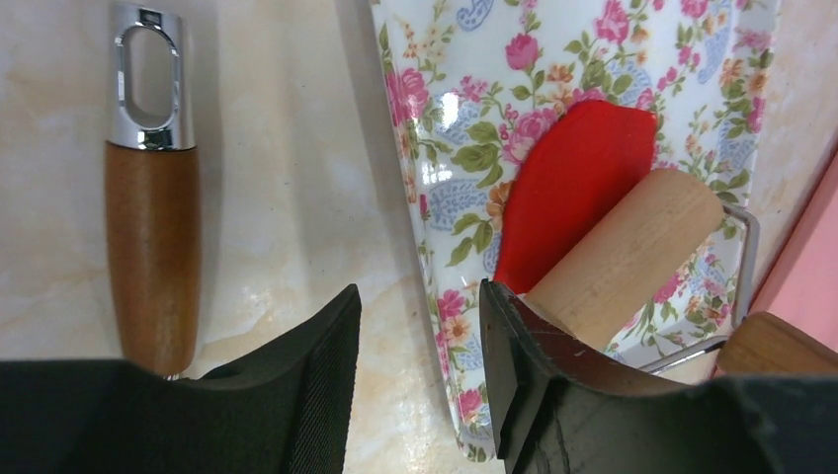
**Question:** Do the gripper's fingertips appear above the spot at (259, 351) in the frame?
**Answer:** Yep.

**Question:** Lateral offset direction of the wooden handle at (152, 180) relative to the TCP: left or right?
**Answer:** My answer: left.

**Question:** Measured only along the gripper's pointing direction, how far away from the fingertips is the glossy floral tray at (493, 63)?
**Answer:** The glossy floral tray at (493, 63) is 8.3 centimeters ahead.

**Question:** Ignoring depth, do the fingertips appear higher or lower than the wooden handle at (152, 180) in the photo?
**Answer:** The fingertips are lower in the photo.

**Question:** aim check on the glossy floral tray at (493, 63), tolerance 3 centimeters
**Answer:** nope

